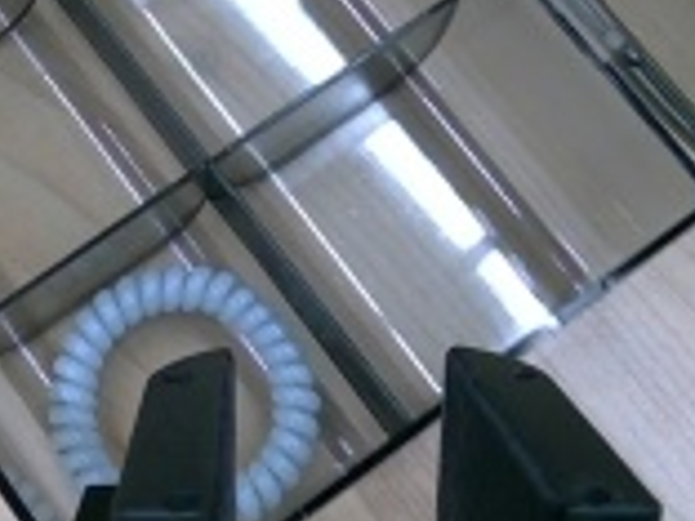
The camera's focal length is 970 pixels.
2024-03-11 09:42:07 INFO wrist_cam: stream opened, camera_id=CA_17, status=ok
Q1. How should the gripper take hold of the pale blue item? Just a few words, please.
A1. Gently pinch one side of the ring

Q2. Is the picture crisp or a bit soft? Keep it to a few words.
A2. Soft and somewhat blurry

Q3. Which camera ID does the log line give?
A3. The log line gives the camera ID as CA_17.

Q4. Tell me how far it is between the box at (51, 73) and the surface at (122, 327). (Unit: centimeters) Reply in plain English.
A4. Somewhere around 5.8 centimeters.

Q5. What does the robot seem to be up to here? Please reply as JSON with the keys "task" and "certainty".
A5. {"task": "picking up or placing a coiled ring in a divided clear tray", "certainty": "moderate"}

